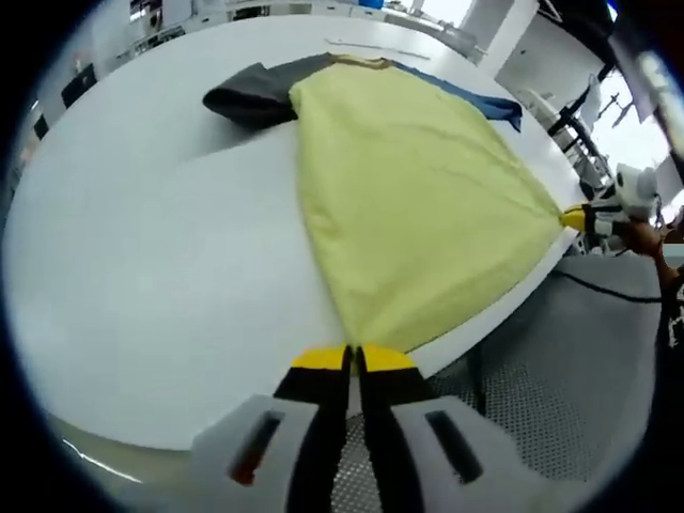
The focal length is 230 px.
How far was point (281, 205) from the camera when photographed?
159mm

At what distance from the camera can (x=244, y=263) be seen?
0.449ft

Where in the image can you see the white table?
(138, 267)

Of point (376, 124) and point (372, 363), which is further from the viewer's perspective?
point (376, 124)

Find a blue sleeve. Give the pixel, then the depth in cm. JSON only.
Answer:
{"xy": [475, 99], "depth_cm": 34.3}

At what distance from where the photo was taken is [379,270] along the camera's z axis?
0.497 feet

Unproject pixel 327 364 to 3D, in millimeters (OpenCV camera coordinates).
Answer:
(-11, 52, 94)

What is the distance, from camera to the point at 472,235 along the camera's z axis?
0.185 meters

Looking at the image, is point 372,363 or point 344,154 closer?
point 372,363

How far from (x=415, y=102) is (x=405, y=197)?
19.1 centimetres

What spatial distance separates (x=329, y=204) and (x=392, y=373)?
0.123 m

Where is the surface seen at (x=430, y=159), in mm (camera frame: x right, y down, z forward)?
(83, -96, 212)

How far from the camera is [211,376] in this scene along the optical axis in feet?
0.340

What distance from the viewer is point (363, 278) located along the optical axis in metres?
0.147

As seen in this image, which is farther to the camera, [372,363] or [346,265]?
[346,265]

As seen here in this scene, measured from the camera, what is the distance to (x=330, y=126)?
0.657ft

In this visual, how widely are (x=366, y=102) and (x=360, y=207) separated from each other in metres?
0.162

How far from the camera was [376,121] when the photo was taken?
0.219m

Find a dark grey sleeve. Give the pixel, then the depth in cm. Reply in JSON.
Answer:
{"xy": [250, 94], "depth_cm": 15.9}

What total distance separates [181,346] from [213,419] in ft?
0.169

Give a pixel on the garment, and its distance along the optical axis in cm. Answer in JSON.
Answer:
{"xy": [417, 204], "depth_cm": 18.3}
